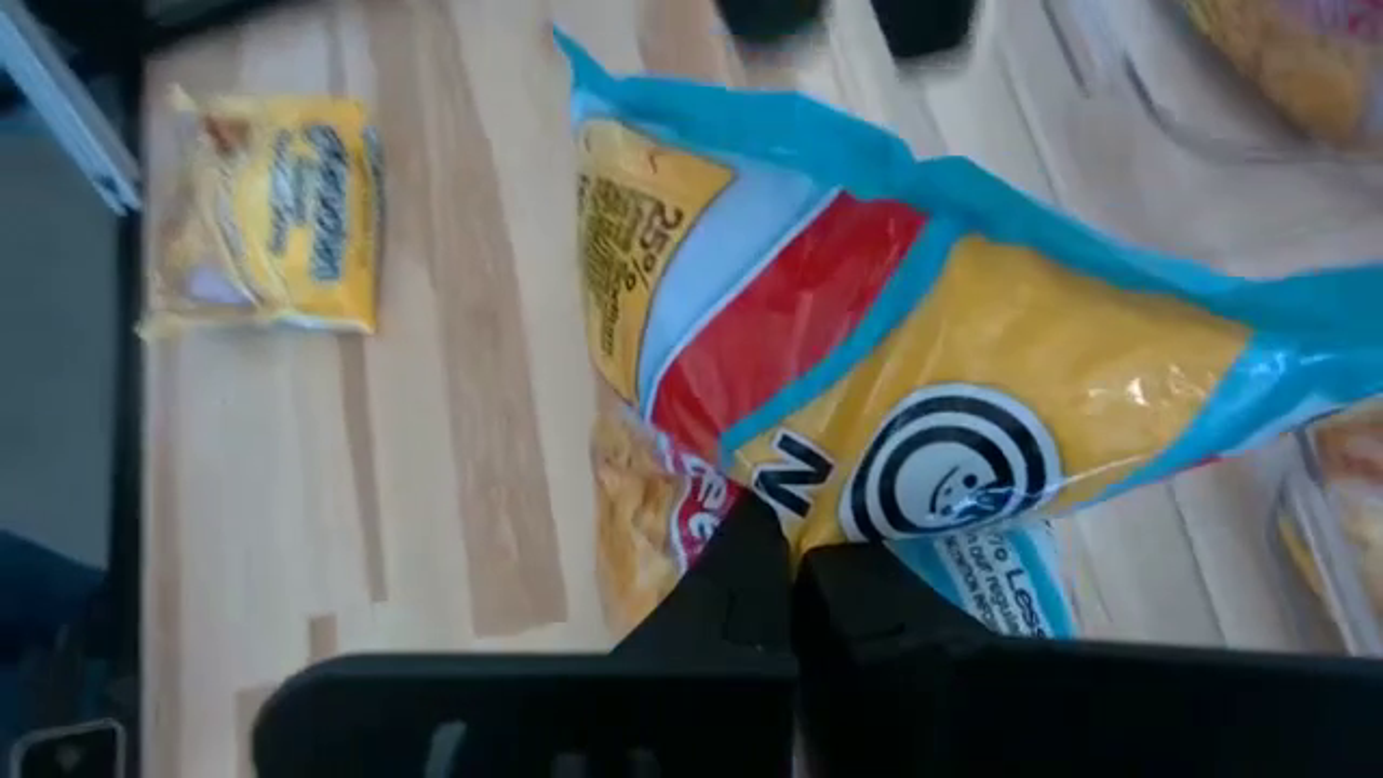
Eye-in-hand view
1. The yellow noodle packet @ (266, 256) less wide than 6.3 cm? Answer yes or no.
No
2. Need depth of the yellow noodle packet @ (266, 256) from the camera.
0.347 m
